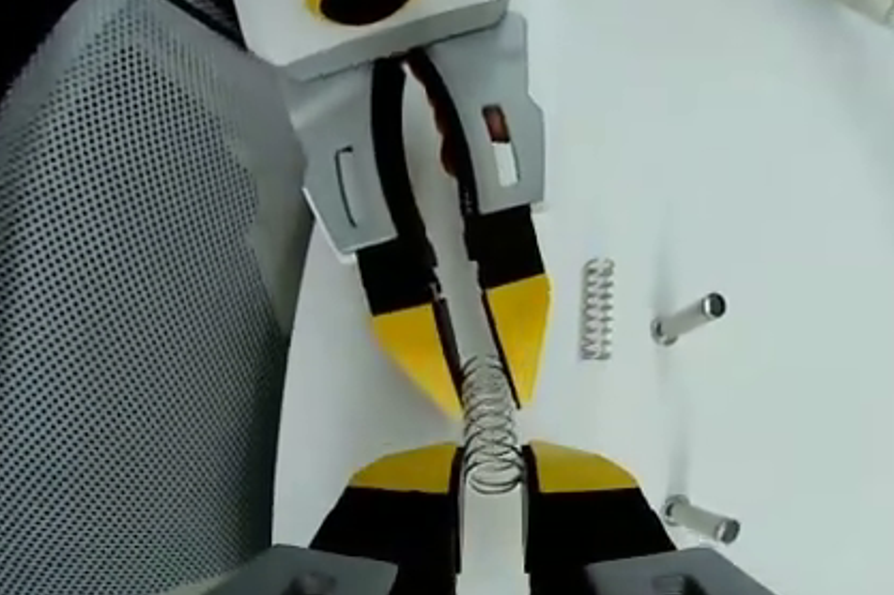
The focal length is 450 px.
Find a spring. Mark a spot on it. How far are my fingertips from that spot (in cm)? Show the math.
Where the fingertips would meet: at (489, 459), depth ≈ 12.5 cm
Spring: at (599, 272), depth ≈ 24.1 cm
Ahead = object depth − fingertip depth = 24.1 − 12.5 = 11.6 cm
Right of the fingertips ≈ 6.3 cm
Down from the fingertips ≈ -5.0 cm
Distance = √(ahead² + right² + down²) = √(11.6² + 6.3² + (-5.0)²) = 14.1 cm
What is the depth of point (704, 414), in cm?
21.1
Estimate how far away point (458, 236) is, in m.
0.249
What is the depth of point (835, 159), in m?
0.275
